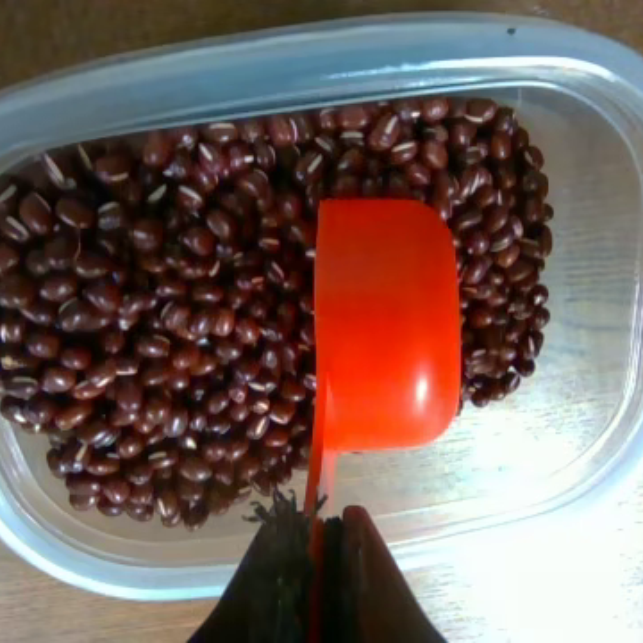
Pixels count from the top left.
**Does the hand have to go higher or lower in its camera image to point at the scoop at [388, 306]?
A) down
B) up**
B

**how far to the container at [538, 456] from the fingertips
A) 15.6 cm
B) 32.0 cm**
A

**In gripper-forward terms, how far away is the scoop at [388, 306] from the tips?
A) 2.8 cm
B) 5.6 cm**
A

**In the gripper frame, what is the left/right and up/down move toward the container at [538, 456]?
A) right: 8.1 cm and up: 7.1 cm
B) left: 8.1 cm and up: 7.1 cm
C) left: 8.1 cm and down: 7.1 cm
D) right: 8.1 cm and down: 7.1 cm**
D

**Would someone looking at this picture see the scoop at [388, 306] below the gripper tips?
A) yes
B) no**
B

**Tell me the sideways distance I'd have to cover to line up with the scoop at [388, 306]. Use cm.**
Right: 1.1 cm

